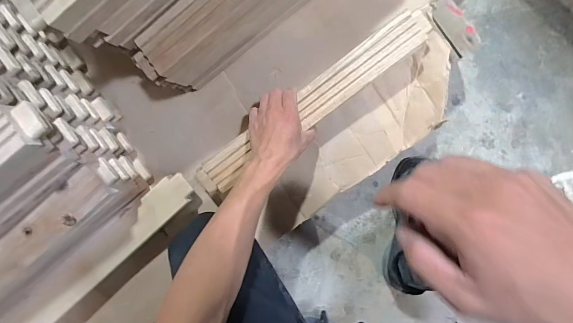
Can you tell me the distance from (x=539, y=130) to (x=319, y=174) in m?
0.431

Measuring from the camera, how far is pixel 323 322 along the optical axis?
2.108 ft

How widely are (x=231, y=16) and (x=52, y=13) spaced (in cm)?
18.6

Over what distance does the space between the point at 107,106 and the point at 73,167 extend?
13.9cm

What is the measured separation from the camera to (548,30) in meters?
0.591

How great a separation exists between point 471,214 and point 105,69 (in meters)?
0.592

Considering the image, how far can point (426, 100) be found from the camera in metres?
0.523

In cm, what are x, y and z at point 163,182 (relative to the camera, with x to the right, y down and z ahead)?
(-20.2, 3.5, 52.7)

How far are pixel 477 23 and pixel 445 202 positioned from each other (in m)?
0.581

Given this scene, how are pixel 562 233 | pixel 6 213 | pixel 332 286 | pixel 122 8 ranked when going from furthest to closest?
1. pixel 332 286
2. pixel 6 213
3. pixel 122 8
4. pixel 562 233

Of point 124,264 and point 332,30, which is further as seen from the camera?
point 124,264

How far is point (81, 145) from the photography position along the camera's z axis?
444mm

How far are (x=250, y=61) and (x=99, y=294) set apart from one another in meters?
0.496

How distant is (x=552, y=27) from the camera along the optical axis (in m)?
0.589

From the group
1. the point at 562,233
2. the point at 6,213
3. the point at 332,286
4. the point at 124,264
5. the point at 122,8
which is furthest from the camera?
the point at 332,286

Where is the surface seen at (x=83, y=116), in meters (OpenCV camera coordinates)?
(-0.312, -0.069, 0.492)

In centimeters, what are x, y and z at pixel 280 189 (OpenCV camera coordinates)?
(-1.0, 4.9, 55.8)

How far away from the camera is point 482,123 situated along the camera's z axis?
61.6 cm

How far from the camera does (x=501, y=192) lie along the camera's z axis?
0.551 feet

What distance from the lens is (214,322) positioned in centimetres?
33.0

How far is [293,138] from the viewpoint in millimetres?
448

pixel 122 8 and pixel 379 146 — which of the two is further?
pixel 379 146

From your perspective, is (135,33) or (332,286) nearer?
(135,33)
